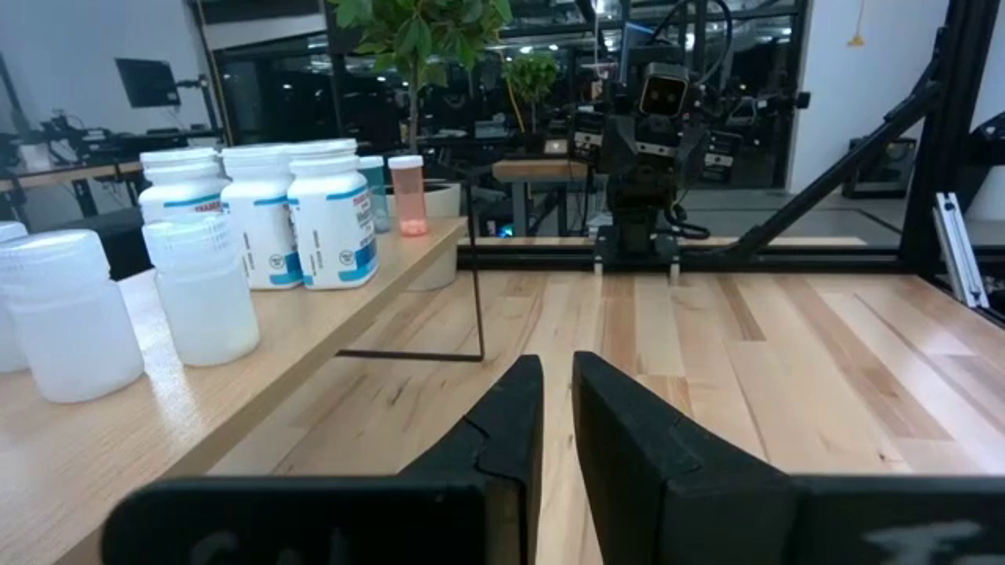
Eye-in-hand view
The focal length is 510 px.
| depth to the white cap near (x=190, y=240) | 8.0 in. |
| the white bottle near (x=204, y=291) major axis length | 2.6 in. |
